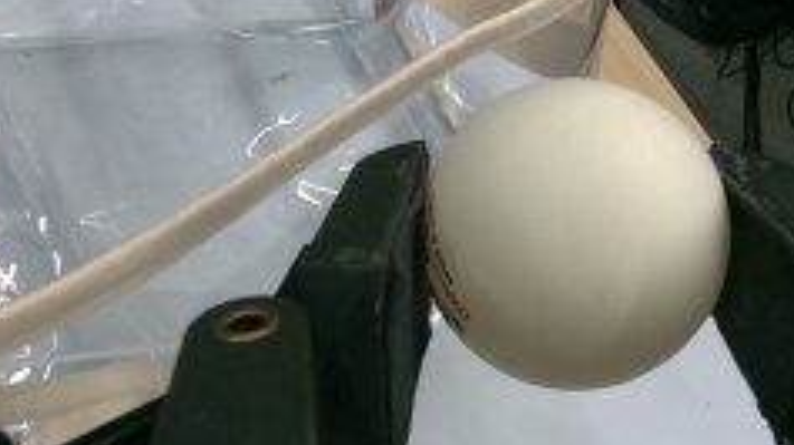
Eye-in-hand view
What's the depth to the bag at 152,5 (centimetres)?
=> 39.7 centimetres, roughly.
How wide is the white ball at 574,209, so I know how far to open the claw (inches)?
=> Roughly 1.4 inches.
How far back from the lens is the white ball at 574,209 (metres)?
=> It's 0.083 metres away.
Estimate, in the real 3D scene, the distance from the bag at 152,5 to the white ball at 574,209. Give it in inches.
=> Just about 15.1 inches.
